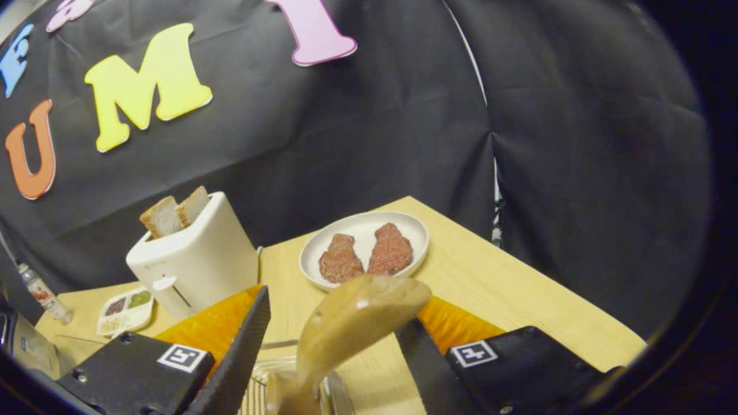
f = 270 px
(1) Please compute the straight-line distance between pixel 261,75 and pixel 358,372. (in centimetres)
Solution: 64.5
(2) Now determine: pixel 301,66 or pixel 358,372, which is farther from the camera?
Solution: pixel 301,66
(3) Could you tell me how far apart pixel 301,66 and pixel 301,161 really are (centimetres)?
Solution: 26.4
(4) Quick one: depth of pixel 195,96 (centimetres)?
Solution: 45.4
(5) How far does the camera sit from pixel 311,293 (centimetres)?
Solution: 34.5
